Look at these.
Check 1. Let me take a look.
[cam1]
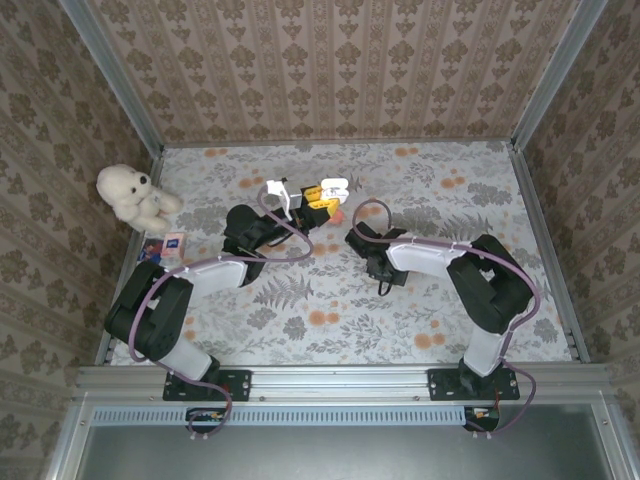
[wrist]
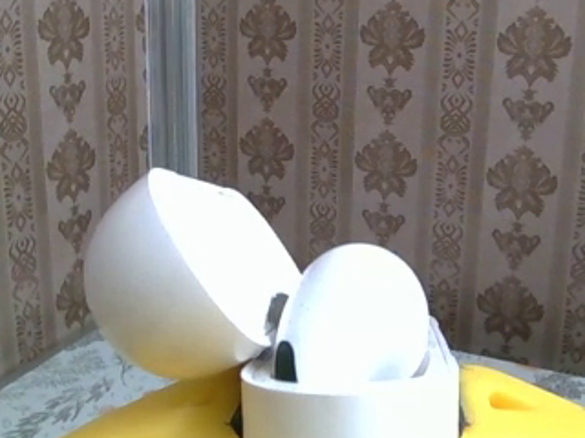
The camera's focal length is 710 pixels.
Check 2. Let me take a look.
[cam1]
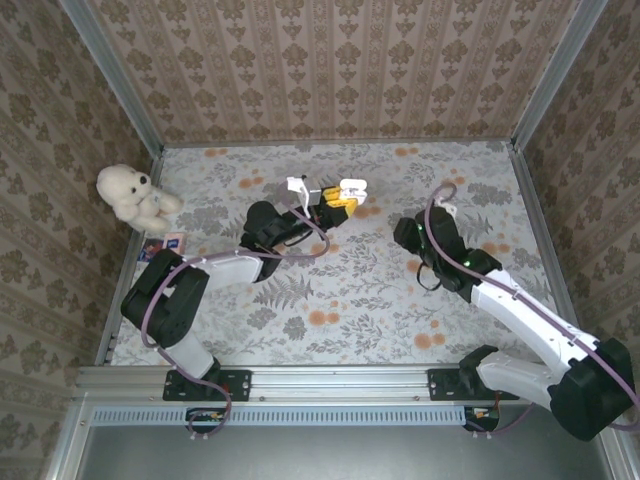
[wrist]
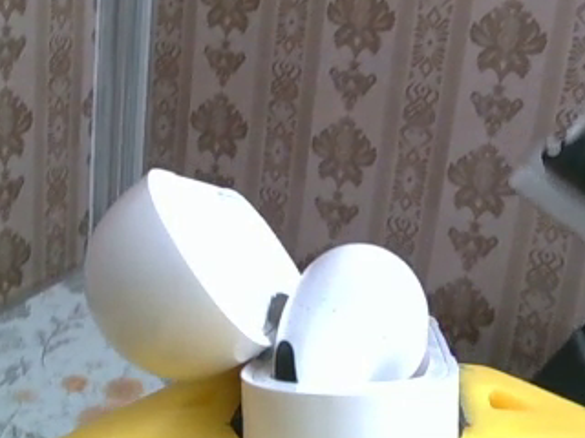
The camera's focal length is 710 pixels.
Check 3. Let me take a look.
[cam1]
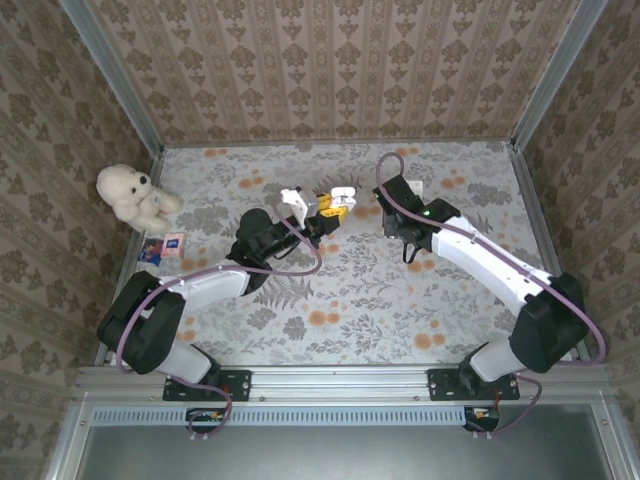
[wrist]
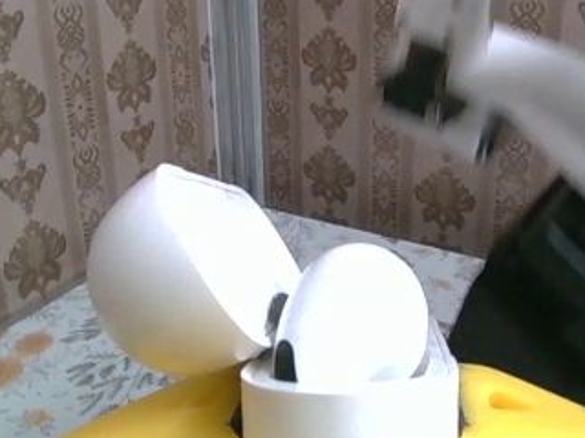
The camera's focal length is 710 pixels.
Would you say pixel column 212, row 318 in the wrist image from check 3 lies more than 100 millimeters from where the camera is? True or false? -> false
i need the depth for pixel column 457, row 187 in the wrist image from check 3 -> roughly 744 millimeters
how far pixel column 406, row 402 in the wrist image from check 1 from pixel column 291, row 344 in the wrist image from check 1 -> roughly 13 millimeters
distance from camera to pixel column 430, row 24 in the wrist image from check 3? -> roughly 182 millimeters
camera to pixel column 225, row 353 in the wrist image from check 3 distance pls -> roughly 68 millimeters
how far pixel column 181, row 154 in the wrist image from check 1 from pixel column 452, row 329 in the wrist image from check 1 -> roughly 363 millimeters
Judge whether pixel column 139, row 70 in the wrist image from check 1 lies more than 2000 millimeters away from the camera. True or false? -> false
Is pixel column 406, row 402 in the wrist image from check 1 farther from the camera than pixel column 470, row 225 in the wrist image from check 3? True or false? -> false
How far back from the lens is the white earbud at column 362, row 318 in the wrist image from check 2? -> roughly 70 millimeters
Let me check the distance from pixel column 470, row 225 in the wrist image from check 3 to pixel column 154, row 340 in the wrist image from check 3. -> roughly 715 millimeters
